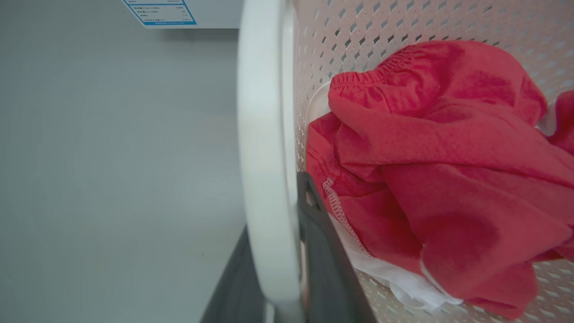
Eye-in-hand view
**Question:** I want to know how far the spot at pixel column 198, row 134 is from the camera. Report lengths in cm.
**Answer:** 21.9 centimeters

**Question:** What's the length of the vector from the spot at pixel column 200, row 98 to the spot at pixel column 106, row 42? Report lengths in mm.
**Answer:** 116 millimeters

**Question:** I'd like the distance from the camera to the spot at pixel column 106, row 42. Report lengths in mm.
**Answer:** 215 millimeters

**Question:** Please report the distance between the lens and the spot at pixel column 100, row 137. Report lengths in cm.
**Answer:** 20.9 centimeters

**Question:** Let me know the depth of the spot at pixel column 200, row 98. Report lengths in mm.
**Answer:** 222 millimeters

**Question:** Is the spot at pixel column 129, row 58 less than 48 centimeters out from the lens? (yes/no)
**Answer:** yes

